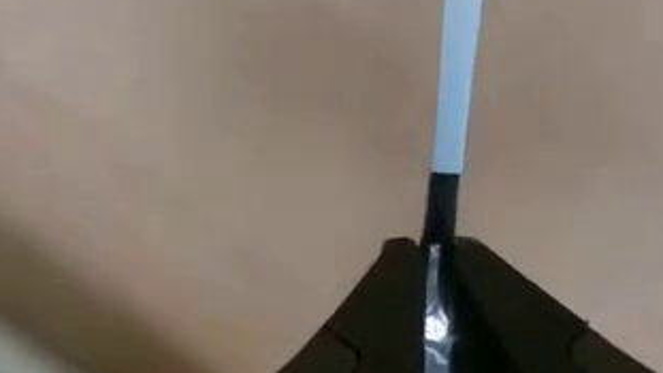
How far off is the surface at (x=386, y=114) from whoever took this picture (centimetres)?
12.5 cm

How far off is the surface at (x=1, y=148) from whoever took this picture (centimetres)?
14.0 cm

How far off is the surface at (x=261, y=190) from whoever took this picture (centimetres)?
13.5 cm

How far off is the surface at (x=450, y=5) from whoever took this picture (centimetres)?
11.6 cm

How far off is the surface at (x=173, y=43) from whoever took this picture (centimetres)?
12.6 cm

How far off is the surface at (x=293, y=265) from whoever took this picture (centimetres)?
14.0 cm

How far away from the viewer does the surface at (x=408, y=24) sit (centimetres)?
11.9 cm

